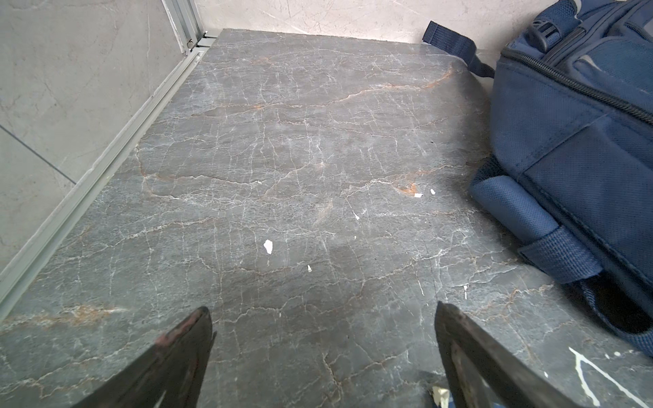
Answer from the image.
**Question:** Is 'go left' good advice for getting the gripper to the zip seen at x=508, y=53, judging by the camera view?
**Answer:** no

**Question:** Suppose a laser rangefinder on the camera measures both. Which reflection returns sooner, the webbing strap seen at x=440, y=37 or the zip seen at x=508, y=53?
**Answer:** the zip

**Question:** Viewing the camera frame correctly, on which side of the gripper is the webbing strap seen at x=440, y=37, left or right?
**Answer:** right

